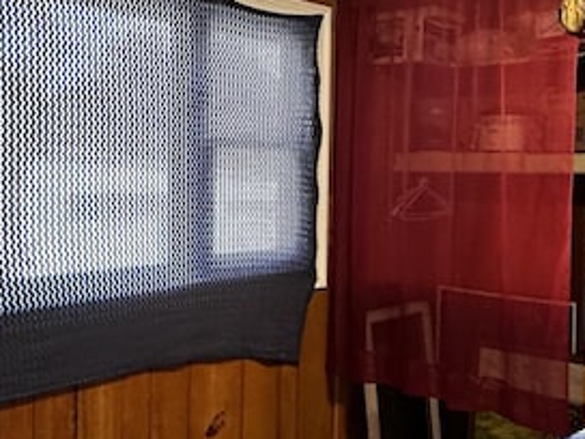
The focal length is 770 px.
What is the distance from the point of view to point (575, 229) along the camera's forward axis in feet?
9.31

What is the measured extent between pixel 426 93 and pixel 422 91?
2 centimetres

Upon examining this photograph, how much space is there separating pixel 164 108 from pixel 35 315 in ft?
2.67

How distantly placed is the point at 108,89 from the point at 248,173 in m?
0.66

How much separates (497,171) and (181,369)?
4.63ft

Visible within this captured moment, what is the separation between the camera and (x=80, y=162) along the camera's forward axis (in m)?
2.71

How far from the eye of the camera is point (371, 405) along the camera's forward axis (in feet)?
12.0

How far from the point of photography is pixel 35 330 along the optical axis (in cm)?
266

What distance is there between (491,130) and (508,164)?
15 cm

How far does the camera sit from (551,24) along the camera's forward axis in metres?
2.63

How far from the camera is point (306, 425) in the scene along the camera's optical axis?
140 inches

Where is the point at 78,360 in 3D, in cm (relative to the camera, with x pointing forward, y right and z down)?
(277, -68, 46)

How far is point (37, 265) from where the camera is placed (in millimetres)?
2638

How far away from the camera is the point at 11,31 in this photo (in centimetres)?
254

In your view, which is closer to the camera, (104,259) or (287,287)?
(104,259)

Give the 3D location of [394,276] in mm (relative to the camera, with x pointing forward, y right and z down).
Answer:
(3283, 441, 242)

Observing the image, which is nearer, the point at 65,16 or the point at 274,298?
the point at 65,16

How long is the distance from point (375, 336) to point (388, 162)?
2.52 feet

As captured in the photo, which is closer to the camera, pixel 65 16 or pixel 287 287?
pixel 65 16

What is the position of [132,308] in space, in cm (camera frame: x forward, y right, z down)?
(288, -54, 31)

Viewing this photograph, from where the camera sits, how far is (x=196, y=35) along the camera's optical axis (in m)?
2.98
